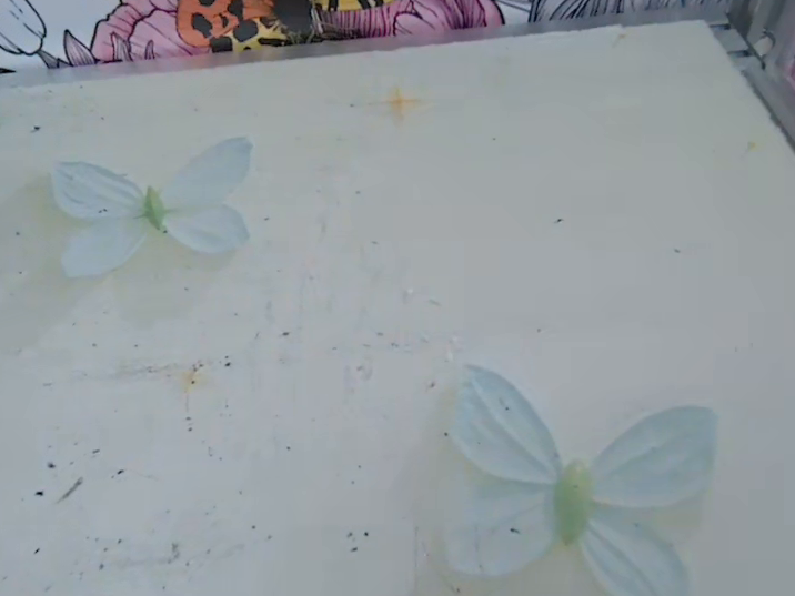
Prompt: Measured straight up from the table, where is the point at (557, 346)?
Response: 0.000 m

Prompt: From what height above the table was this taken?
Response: 0.258 m

